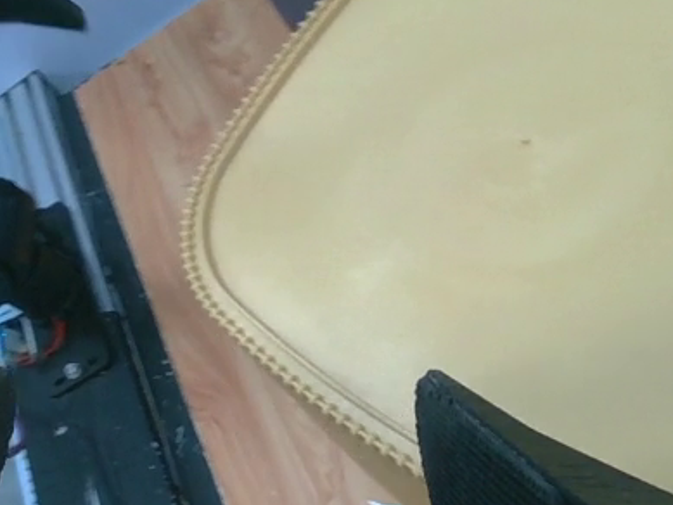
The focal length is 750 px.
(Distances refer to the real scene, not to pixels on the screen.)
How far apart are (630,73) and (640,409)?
0.328 feet

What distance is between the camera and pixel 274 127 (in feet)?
0.882

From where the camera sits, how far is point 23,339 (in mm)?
657

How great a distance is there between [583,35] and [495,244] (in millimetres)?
74

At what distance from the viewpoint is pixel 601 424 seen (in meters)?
0.188

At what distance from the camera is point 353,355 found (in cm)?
21.8

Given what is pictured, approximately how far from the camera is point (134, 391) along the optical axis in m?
0.595

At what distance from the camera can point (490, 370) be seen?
0.666ft

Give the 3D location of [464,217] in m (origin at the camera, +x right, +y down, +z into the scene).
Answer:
(0.037, -0.010, 0.227)

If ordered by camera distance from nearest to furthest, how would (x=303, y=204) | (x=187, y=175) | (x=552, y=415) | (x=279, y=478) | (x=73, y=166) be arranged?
1. (x=552, y=415)
2. (x=303, y=204)
3. (x=279, y=478)
4. (x=187, y=175)
5. (x=73, y=166)

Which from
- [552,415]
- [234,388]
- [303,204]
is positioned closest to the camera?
[552,415]

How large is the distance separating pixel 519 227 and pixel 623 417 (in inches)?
2.34

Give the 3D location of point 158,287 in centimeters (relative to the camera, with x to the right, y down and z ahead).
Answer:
(-15.6, 3.1, 63.6)

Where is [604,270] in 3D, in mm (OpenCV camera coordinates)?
(70, 5, 206)

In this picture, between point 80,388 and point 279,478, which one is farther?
point 80,388

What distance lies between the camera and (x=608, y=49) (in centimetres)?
23.6

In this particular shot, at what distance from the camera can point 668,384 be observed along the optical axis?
0.617 feet

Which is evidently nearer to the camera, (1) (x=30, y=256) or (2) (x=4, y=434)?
(2) (x=4, y=434)

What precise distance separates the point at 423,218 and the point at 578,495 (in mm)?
149

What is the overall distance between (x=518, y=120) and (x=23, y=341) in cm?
55.6

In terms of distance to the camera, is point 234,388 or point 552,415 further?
point 234,388

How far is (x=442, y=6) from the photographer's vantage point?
266mm

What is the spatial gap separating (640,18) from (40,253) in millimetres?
504
